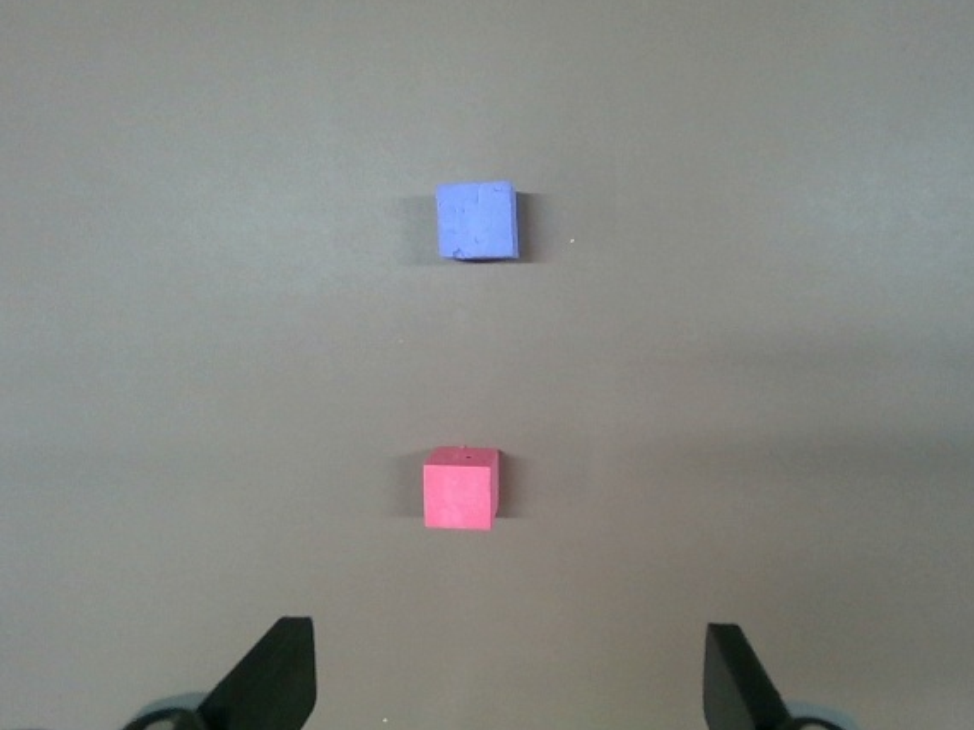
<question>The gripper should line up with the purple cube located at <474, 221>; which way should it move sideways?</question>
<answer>left</answer>
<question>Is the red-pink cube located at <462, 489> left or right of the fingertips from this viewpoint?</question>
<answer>left</answer>
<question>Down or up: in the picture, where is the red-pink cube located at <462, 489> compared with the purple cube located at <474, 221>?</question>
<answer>down</answer>
